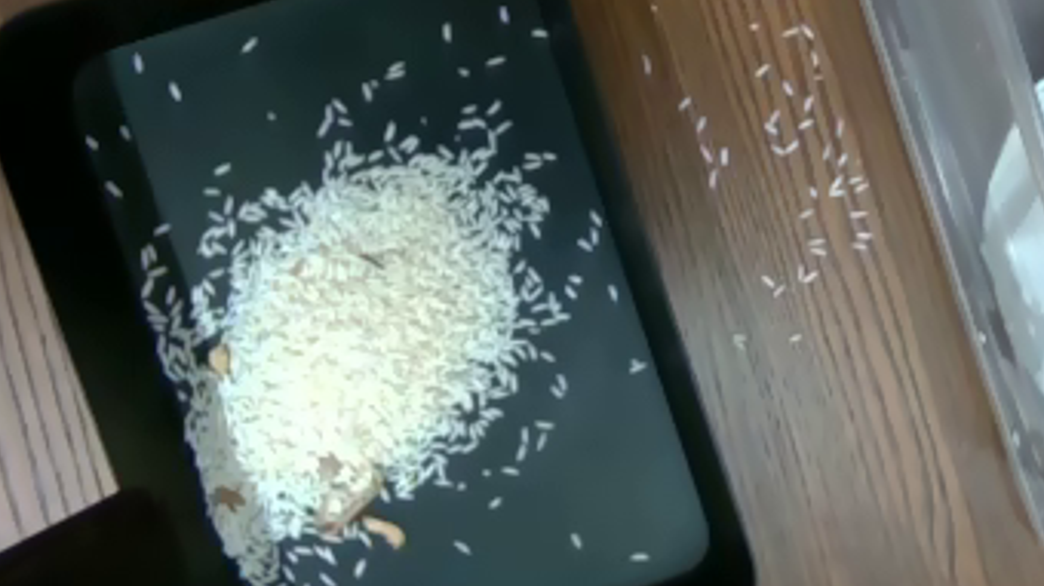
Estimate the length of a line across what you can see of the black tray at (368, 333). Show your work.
Real span ≈ 19.2 cm
Endpoints: (97, 422), (646, 243)
Span in pixels = √((646 - 97)² + (422 - 243)²) = 577 px
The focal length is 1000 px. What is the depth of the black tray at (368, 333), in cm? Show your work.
Depth = focal length × real span / span in pixels = 1000 × 19.2 / 577 = 33.3 cm
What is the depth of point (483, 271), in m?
0.363
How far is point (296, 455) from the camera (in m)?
0.356
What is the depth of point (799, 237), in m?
0.378
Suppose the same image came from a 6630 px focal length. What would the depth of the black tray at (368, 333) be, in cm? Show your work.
Depth = focal length × real span / span in pixels = 6630 × 19.2 / 577 = 220.6 cm
